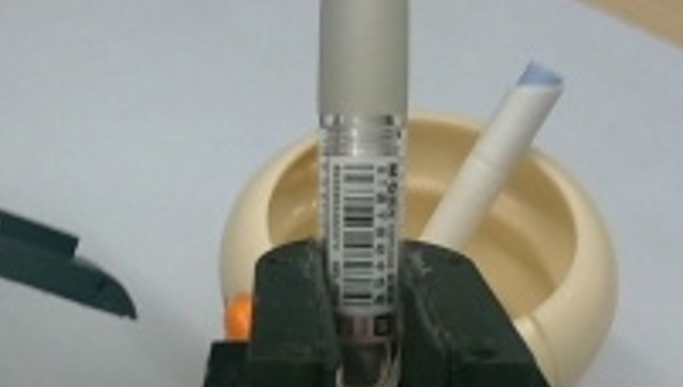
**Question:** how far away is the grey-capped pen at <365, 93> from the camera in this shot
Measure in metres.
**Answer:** Roughly 0.093 m.

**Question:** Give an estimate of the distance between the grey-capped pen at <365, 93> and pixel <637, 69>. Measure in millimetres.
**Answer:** The distance is about 357 mm.

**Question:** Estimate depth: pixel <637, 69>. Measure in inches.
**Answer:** Somewhere near 16.2 in.

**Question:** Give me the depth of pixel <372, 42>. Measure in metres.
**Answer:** Pixel <372, 42> sits about 0.092 m away.

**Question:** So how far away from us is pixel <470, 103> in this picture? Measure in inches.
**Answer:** 15.3 in or so.

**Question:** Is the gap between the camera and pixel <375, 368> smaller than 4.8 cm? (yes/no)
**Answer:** No

